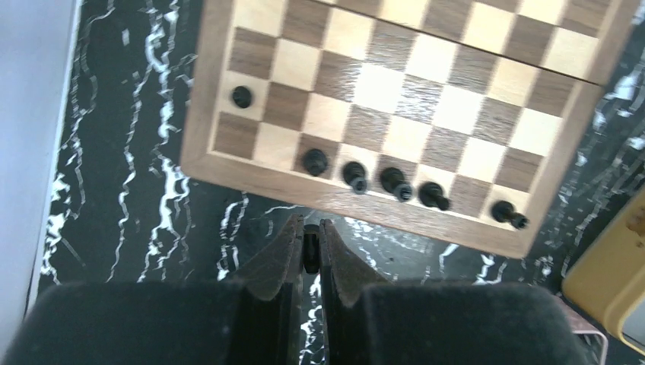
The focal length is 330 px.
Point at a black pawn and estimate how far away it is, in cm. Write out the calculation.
Position in the image: (504, 214)
Edges: (491, 207), (528, 221)
Apparent size = √((528 - 491)² + (221 - 207)²) = 40 px
True size ≈ 2.9 cm
Distance from the camera = focal length × true size / apparent size = 330 × 2.9 / 40 = 23.9 cm
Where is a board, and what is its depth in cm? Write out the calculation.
Position in the image: (382, 94)
Edges: (194, 74), (565, 167)
Apparent size = √((565 - 194)² + (167 - 74)²) = 382 px
True size ≈ 28.6 cm
Distance from the camera = focal length × true size / apparent size = 330 × 28.6 / 382 = 24.7 cm
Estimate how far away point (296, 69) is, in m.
0.232
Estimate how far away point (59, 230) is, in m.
0.289
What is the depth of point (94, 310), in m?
0.032
